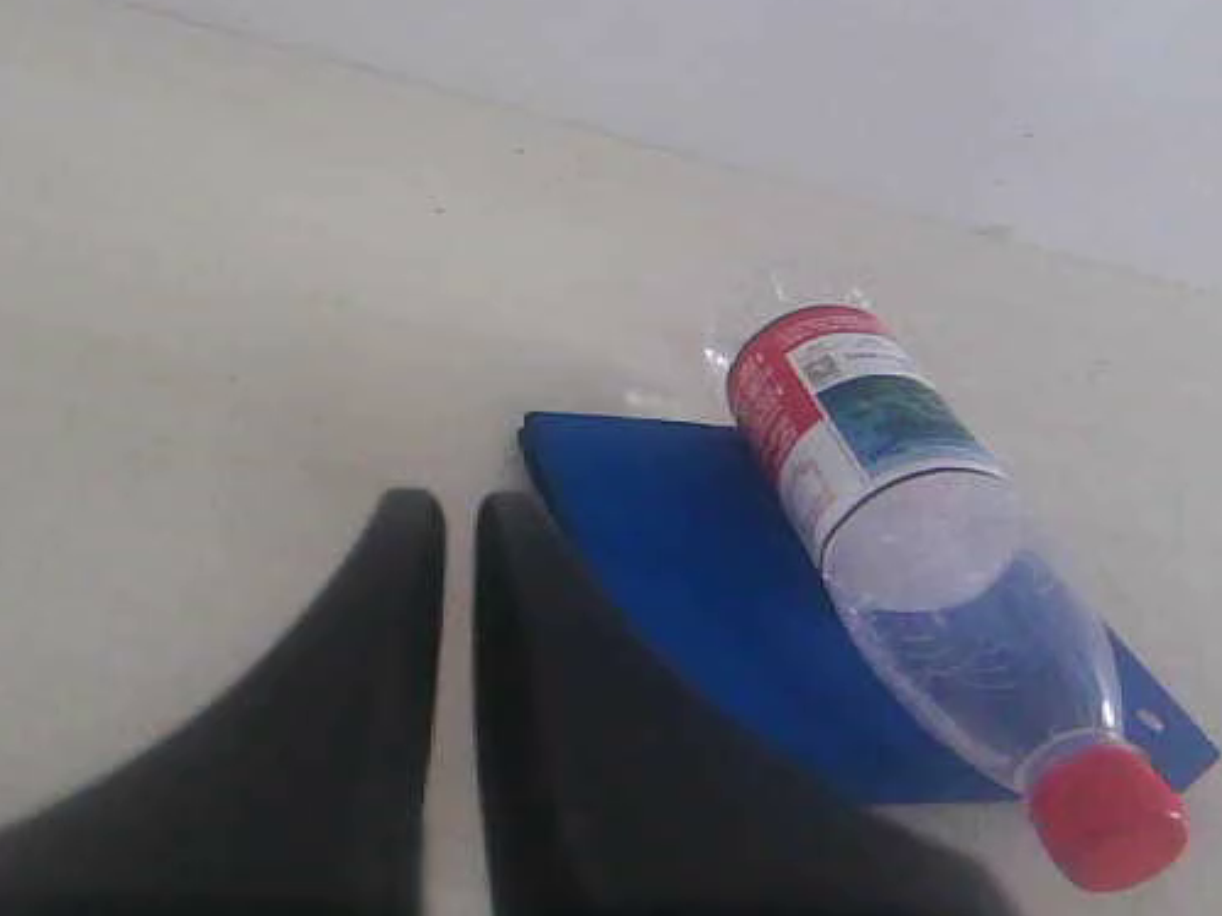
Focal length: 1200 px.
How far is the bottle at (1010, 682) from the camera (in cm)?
33.4
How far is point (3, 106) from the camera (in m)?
0.557
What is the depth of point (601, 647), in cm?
8.4
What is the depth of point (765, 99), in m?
0.714
